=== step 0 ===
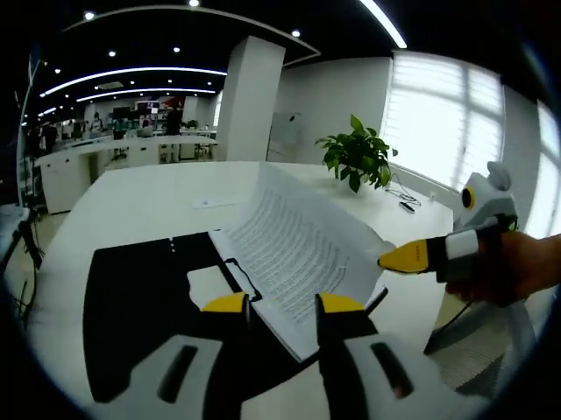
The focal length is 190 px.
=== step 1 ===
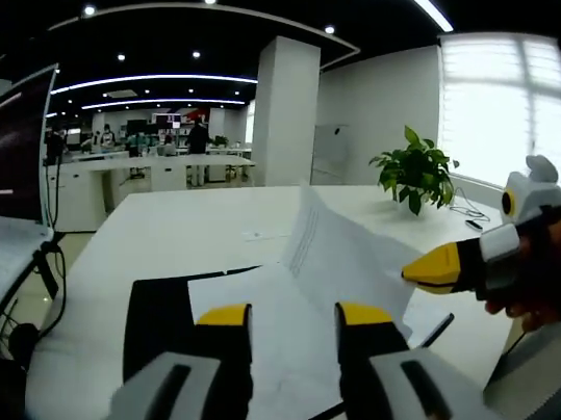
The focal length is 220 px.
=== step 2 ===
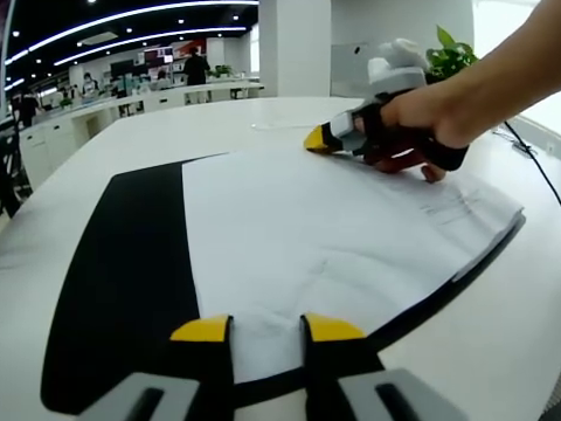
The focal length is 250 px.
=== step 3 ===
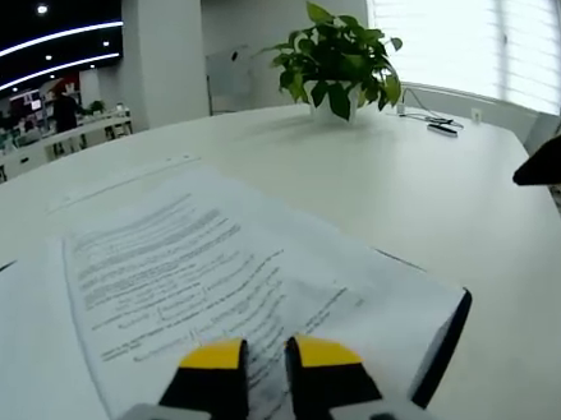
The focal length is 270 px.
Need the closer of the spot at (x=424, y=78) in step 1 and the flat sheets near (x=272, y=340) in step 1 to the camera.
The flat sheets near (x=272, y=340) in step 1
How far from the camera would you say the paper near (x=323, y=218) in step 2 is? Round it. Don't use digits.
Twenty centimetres
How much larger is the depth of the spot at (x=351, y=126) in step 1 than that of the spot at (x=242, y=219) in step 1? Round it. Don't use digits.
Two hundred fifty-three centimetres
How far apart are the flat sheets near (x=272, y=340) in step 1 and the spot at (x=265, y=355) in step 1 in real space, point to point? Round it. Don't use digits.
Three centimetres
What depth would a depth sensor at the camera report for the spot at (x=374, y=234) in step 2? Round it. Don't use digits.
Eighteen centimetres
